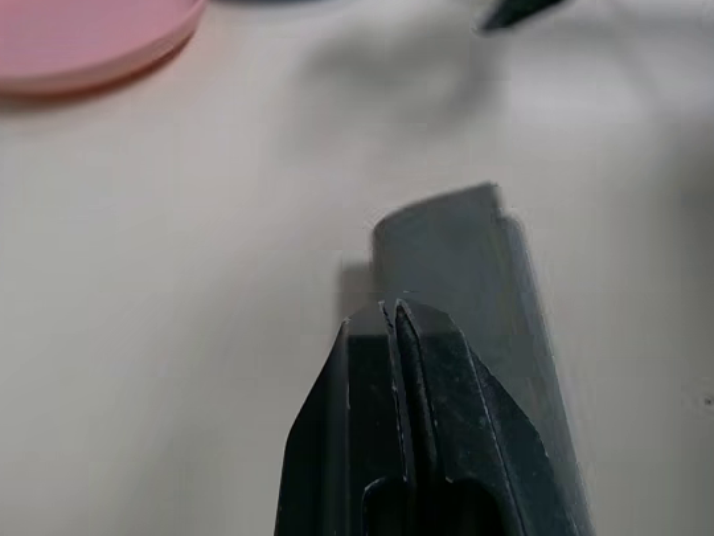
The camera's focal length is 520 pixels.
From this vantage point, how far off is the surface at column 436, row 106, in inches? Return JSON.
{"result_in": 11.9}

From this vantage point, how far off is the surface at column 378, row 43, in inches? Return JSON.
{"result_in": 13.5}

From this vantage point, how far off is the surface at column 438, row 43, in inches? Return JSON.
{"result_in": 13.3}

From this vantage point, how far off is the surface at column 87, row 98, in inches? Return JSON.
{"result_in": 12.7}

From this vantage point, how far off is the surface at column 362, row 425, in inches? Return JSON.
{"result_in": 2.5}

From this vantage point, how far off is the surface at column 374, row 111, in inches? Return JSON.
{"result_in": 11.9}

